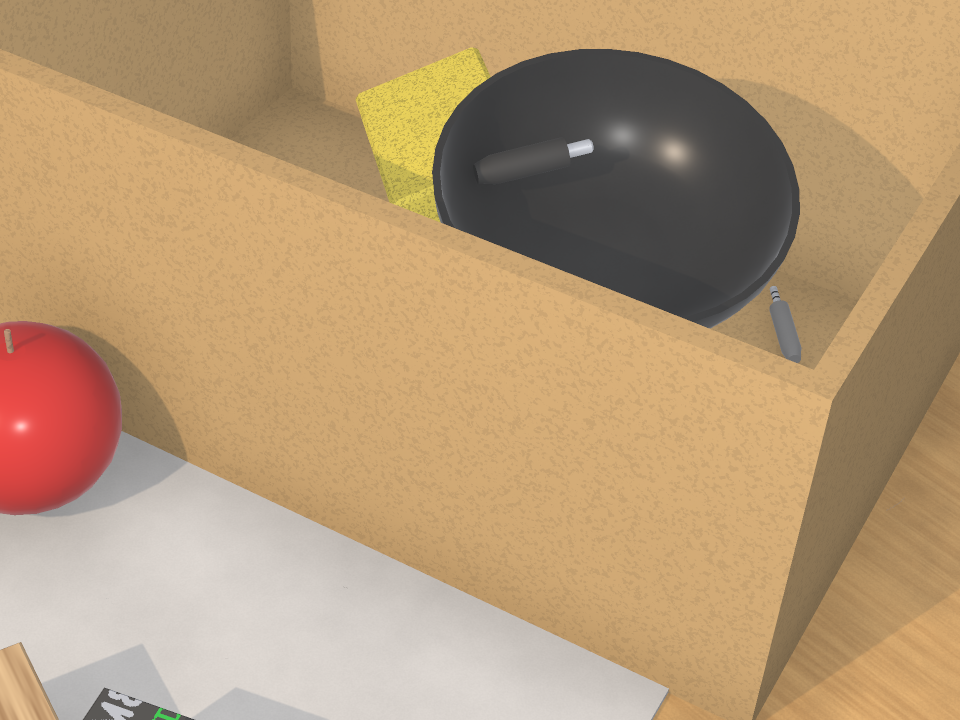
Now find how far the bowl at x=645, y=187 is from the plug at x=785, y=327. 0.119 meters
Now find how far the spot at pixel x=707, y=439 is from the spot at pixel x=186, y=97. 0.381 meters
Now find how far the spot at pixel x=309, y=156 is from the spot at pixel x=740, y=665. 0.381 meters
